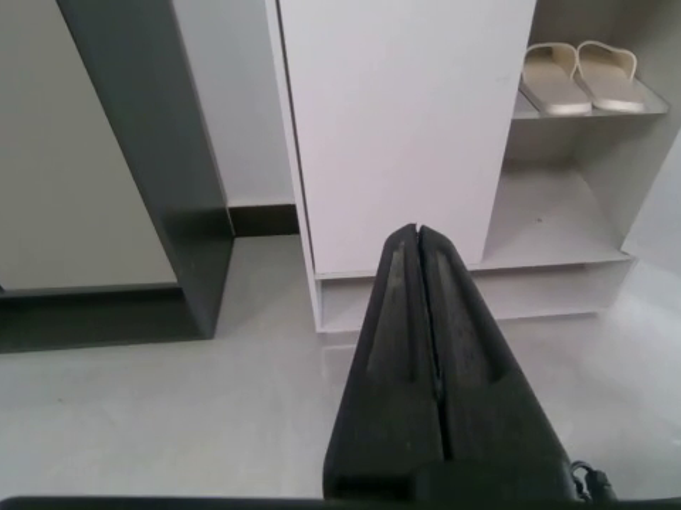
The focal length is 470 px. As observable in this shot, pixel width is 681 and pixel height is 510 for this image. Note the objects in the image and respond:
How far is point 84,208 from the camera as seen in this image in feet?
1.756

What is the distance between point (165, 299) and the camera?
2.286 feet

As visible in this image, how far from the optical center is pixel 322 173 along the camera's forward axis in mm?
506

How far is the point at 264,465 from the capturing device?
56.9 cm

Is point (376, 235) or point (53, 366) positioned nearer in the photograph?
point (376, 235)

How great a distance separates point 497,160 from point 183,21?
1.501 feet

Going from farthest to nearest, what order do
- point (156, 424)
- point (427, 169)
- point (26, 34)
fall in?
point (156, 424) > point (427, 169) > point (26, 34)

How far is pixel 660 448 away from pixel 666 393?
0.087 m

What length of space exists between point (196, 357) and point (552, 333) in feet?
1.737

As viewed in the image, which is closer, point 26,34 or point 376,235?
point 26,34

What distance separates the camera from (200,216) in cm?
69.8

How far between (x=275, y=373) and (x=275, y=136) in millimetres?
370

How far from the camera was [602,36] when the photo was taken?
0.638 meters

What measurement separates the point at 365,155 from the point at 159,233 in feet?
0.855

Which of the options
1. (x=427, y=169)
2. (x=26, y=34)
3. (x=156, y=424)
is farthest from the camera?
(x=156, y=424)

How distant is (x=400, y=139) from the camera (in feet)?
1.573

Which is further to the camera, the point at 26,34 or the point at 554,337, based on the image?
the point at 554,337

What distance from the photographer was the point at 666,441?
1.815ft

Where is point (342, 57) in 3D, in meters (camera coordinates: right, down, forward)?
(0.003, -0.180, 0.424)

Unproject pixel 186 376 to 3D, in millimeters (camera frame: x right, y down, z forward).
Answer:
(-213, 170, 663)

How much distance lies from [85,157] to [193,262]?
0.653ft

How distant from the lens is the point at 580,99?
0.503m

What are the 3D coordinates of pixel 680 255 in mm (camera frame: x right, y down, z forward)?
(433, 1, 550)
